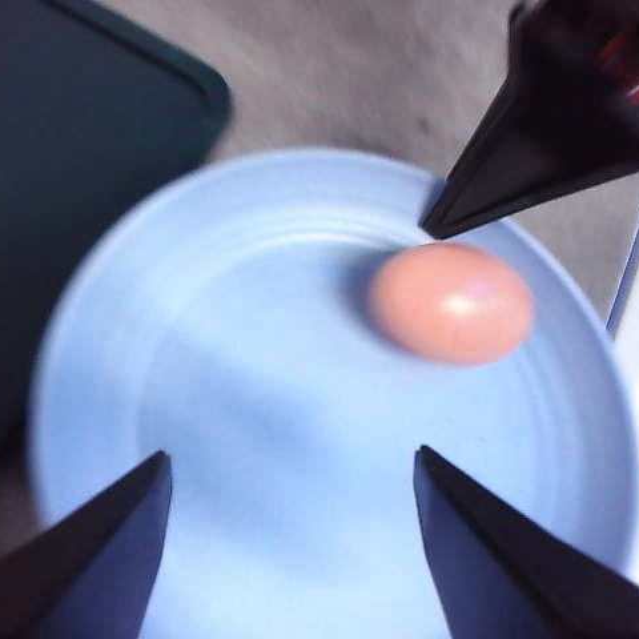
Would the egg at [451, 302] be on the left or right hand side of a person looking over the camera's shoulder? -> Right
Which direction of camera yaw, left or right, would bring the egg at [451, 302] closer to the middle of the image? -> Right
